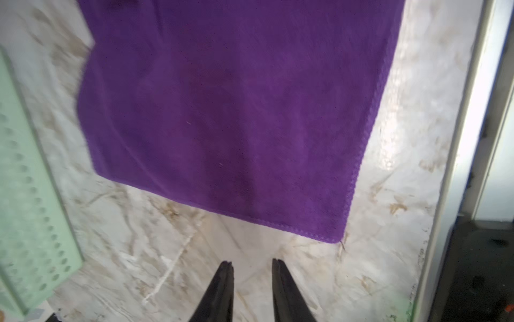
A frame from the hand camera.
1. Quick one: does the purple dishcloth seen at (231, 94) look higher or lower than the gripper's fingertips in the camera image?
higher
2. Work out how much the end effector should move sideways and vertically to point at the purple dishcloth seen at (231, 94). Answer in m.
left: 0.018 m, up: 0.071 m
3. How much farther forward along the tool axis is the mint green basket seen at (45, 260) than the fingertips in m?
approx. 0.106 m
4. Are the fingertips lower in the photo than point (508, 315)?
no
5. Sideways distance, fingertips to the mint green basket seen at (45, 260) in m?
left: 0.293 m
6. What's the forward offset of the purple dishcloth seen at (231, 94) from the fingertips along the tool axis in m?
approx. 0.084 m
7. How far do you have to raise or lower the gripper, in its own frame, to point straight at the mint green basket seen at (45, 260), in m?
down: 0.136 m
